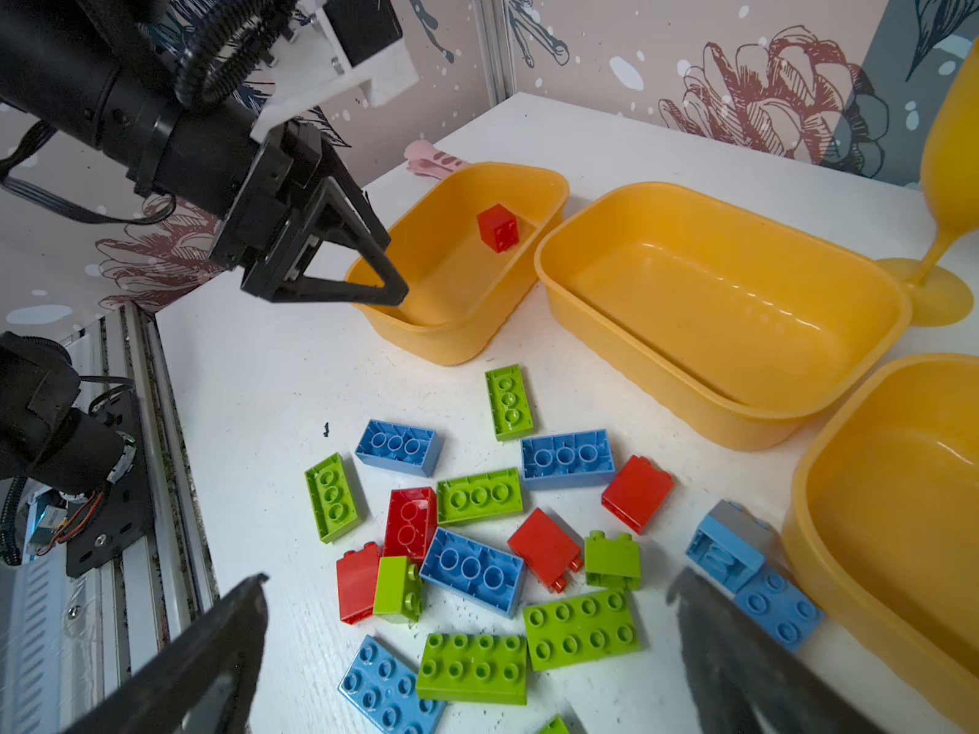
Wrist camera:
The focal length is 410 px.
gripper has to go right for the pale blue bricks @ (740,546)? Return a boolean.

true

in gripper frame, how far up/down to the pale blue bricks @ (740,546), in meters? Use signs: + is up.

-0.095

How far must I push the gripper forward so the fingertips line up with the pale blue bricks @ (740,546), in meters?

0.091

